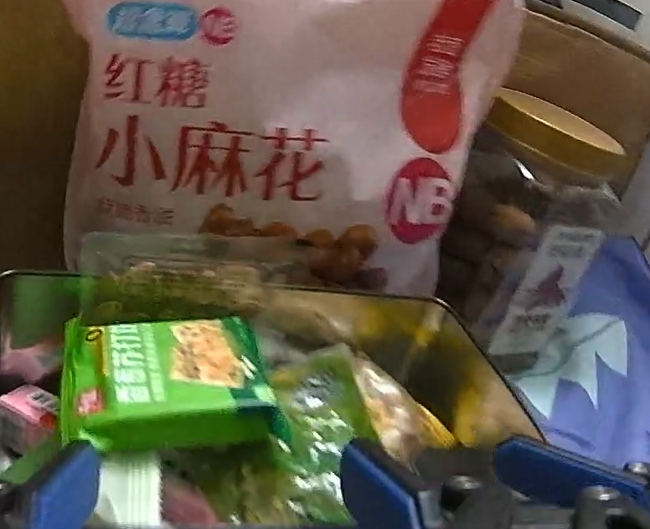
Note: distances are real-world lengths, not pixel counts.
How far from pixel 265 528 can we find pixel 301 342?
12.0 cm

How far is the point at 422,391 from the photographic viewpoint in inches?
11.71

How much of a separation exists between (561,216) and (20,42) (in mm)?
297

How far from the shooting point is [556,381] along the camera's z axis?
1.298 ft

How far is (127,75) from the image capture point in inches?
9.15

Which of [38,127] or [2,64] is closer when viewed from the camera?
[2,64]

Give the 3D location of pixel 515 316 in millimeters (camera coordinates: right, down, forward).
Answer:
(119, 31, 375)

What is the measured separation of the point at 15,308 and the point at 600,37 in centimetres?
43.4

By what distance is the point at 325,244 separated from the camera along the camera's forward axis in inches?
11.23

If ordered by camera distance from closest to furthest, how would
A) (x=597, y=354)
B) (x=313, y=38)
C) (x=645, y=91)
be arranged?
(x=313, y=38), (x=597, y=354), (x=645, y=91)

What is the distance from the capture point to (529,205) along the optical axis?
1.127ft

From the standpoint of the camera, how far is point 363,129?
278mm

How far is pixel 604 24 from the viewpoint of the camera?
17.29 inches

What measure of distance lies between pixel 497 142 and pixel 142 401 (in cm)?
25.4

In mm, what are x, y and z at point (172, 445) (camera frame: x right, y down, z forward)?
(-48, 58, 190)

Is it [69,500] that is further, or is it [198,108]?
[198,108]

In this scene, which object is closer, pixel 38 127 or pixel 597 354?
pixel 38 127

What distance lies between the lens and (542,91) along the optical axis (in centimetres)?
40.9

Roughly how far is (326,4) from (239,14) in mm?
39

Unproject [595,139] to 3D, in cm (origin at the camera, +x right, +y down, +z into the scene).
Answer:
(16.4, -7.6, 34.6)

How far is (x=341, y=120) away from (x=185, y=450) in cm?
15.4

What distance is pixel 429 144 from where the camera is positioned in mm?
300

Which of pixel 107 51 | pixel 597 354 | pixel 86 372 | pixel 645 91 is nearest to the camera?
pixel 86 372
